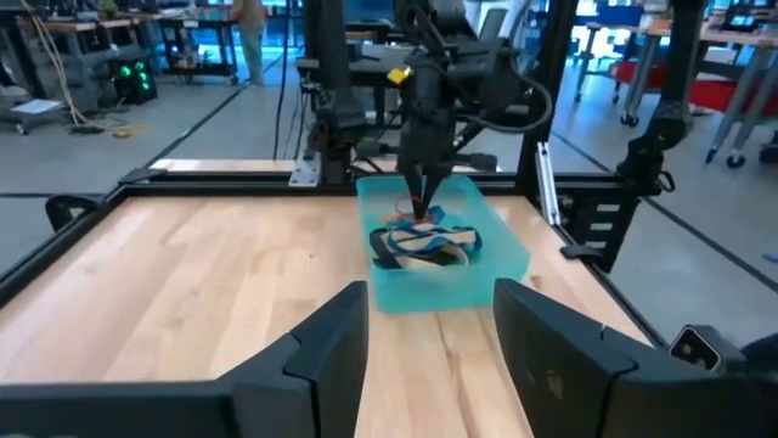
1. I need to know whether the mint-green bin seen at (450, 287) is less than 170 mm from the hand's fingertips.
Options: No | Yes
No
